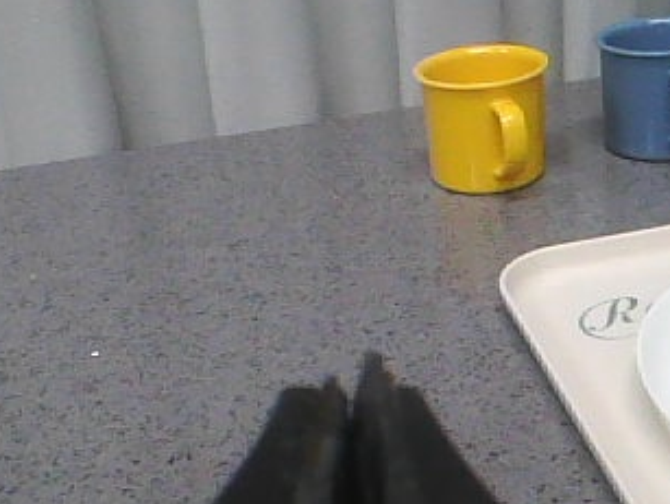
From this vantage point, how far off is the spot at 516,51?
A) 0.639 meters
B) 0.350 meters
A) 0.639 meters
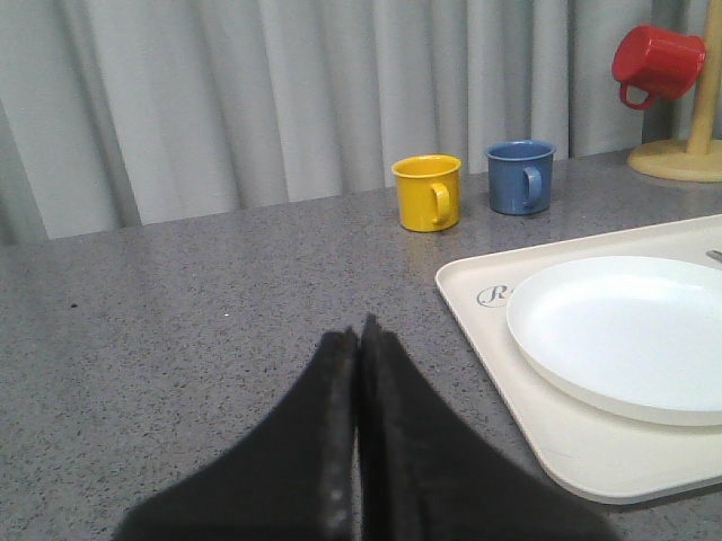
From this vantage point, how far off is the spot at 160,386?
A) 0.902 meters
B) 0.415 meters
B) 0.415 meters
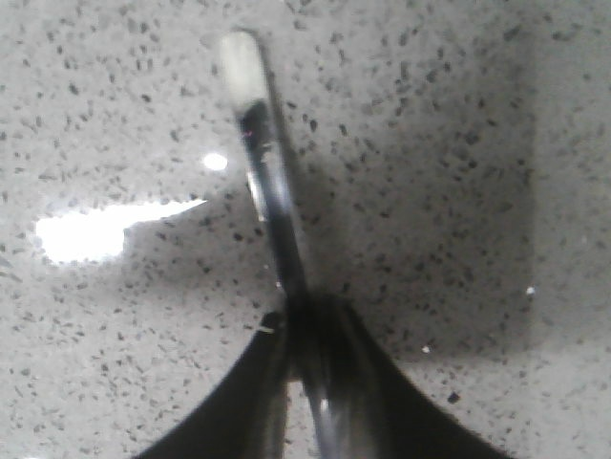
From this vantage point, how far off is the spot at 546,170?
A) 0.111 meters
B) 0.071 meters
A) 0.111 meters
